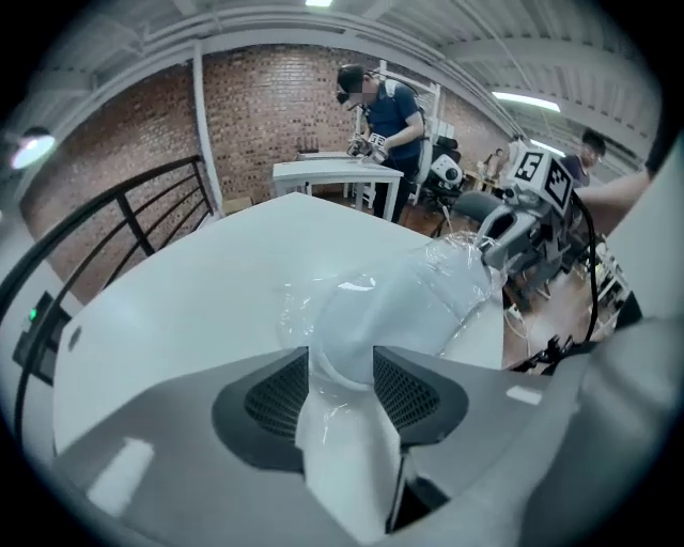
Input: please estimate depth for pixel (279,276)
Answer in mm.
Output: roughly 225 mm
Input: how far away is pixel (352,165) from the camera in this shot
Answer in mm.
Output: roughly 1017 mm
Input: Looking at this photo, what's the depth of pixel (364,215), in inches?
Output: roughly 15.1 in
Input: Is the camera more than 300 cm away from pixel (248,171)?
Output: no
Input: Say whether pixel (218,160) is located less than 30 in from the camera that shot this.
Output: no
